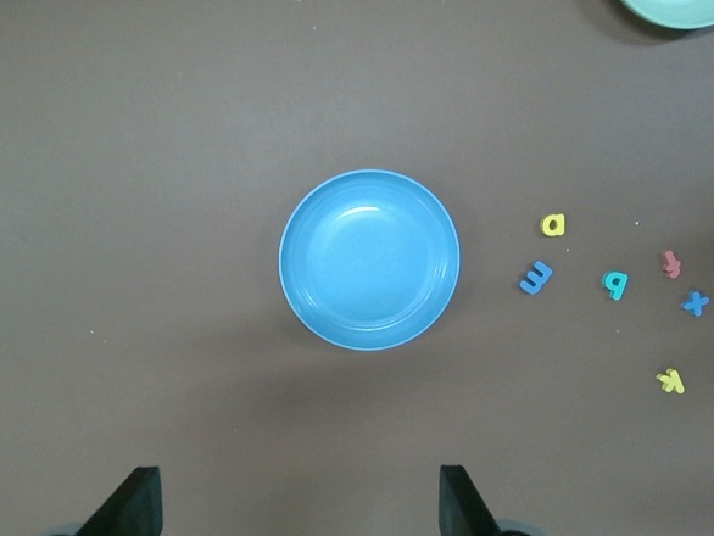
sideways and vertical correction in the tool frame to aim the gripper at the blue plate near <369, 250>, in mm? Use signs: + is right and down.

(52, -83)

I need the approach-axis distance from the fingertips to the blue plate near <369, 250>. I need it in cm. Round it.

37

